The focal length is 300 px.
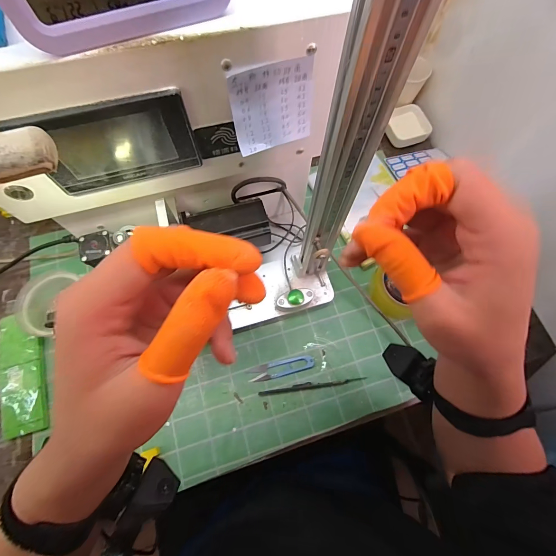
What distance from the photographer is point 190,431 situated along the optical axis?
1.449ft

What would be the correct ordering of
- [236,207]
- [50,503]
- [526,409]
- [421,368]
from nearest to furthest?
[50,503]
[526,409]
[421,368]
[236,207]

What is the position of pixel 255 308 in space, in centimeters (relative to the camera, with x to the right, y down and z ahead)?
(-3.6, 4.8, 48.0)

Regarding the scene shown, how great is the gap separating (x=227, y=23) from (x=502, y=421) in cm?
36.9

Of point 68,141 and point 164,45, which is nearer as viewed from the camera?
point 164,45

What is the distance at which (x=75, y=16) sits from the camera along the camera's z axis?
0.619 feet

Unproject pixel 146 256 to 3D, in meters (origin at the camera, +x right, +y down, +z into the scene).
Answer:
(-0.057, -0.009, 0.131)

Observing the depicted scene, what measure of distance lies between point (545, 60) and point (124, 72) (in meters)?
0.51

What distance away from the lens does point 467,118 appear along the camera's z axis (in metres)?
0.52

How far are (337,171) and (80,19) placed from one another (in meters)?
0.20

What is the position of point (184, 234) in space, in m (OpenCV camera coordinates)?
(-0.041, -0.019, 0.133)

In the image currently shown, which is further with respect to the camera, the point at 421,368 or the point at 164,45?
the point at 421,368

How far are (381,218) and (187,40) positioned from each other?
7.44 inches

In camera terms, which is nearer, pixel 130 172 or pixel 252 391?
pixel 130 172

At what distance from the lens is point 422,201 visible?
5.89 inches

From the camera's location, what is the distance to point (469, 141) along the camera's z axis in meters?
0.52

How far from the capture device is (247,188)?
1.459 feet

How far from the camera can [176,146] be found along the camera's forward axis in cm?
28.4

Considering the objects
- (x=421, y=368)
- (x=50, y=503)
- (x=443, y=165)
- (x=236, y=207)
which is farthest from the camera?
(x=236, y=207)

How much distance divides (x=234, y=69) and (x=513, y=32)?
44.3 centimetres

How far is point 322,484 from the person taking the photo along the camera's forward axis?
473 mm

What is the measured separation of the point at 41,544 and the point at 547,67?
70.3 cm

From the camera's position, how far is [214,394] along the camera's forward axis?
1.499 ft
